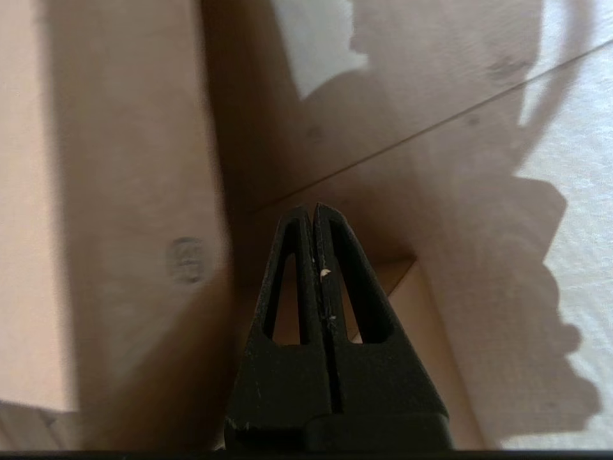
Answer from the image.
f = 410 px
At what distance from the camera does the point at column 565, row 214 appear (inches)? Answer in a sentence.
The depth of the point at column 565, row 214 is 6.5 inches.
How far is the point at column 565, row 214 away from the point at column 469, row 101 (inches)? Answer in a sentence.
The Euclidean distance from the point at column 565, row 214 to the point at column 469, row 101 measures 2.3 inches.
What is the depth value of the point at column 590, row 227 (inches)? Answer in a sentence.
In camera coordinates, the point at column 590, row 227 has a depth of 6.4 inches.
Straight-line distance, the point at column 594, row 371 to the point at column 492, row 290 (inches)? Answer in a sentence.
Measured in 3D, the distance from the point at column 594, row 371 to the point at column 492, row 290 is 2.1 inches.
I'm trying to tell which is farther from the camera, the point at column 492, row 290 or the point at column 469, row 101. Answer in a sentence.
Looking at the point at column 492, row 290 and the point at column 469, row 101, the one further back is the point at column 492, row 290.
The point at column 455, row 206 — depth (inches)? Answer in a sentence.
The camera depth at the point at column 455, row 206 is 7.4 inches.
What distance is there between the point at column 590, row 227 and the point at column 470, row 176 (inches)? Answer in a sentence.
Going straight from the point at column 590, row 227 to the point at column 470, row 176 covers 1.8 inches.
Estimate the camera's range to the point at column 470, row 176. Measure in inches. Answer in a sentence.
Seen from the camera, the point at column 470, row 176 lies at a depth of 7.0 inches.
